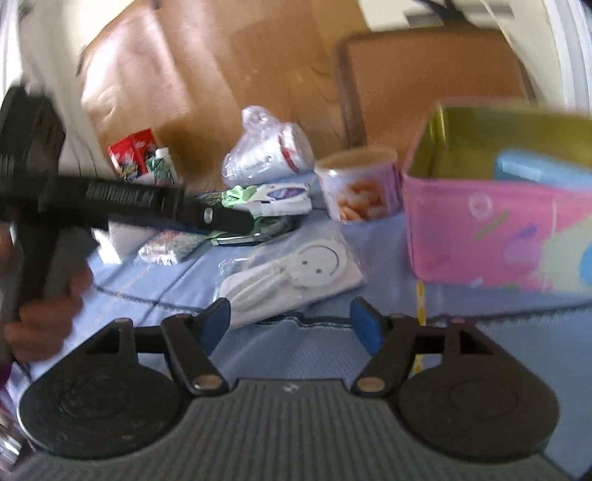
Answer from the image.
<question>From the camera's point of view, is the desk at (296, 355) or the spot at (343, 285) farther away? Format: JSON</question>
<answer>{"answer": "spot at (343, 285)"}</answer>
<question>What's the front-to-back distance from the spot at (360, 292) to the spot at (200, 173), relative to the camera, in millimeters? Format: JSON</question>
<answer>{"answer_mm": 442}</answer>
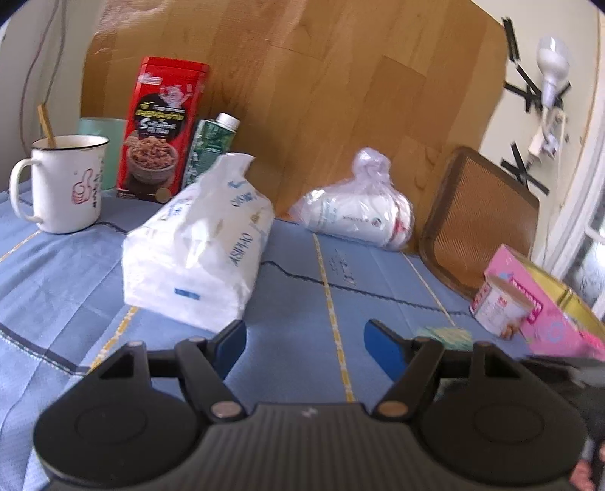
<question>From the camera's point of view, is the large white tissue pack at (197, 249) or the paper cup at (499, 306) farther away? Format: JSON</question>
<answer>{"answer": "paper cup"}</answer>
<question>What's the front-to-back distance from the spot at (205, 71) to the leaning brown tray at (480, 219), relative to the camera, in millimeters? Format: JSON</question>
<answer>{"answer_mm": 224}</answer>
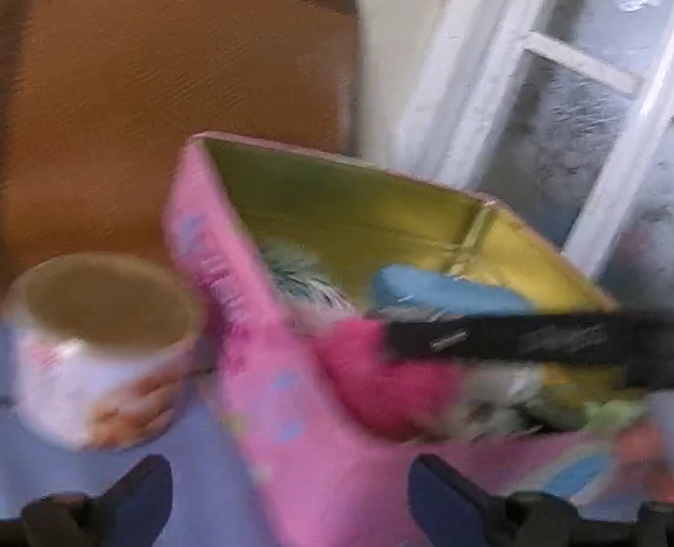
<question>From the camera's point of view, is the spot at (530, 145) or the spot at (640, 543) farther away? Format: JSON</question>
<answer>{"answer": "spot at (530, 145)"}</answer>
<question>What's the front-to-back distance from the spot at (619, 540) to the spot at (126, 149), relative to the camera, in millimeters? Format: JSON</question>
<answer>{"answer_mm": 346}</answer>
